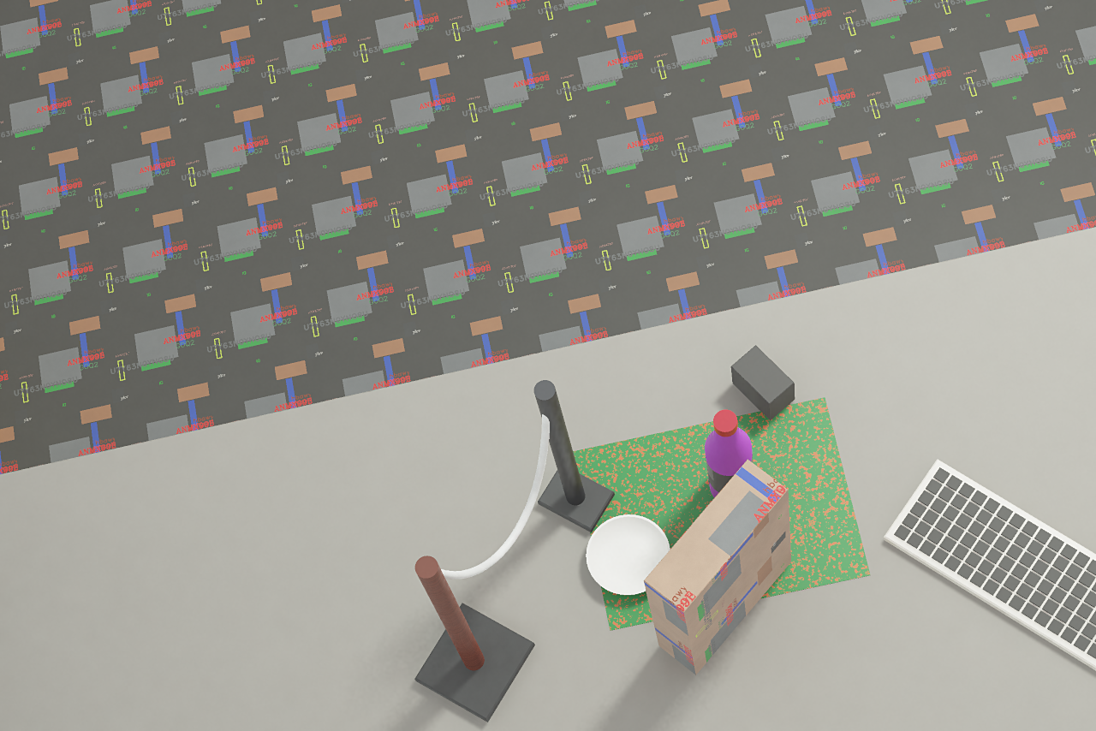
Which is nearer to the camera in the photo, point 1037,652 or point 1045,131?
point 1037,652

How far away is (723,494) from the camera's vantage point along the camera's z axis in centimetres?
277.9

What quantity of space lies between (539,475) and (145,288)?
61.14 inches

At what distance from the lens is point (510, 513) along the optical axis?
3.099 meters

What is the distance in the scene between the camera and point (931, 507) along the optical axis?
302.0 cm

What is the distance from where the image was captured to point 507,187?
4222 mm

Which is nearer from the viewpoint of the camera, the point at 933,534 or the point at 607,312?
the point at 933,534

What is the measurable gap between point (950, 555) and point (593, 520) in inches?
18.36

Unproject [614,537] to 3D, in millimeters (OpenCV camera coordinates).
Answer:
(88, 227, 3063)

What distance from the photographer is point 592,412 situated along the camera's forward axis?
123.73 inches

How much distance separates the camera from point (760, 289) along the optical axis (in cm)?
408.7

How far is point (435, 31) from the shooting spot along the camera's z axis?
4.368 m

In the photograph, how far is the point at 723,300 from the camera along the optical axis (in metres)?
4.087

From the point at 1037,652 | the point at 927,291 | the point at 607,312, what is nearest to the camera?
the point at 1037,652

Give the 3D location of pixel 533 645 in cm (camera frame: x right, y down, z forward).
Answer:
(-1.9, 36.5, 301.2)

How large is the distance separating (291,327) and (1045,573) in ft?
5.418

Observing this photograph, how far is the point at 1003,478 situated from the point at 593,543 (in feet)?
1.785

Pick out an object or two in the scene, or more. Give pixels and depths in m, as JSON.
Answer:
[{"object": "bottle", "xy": [725, 450], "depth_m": 2.915}, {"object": "bowl", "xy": [625, 553], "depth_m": 3.054}]
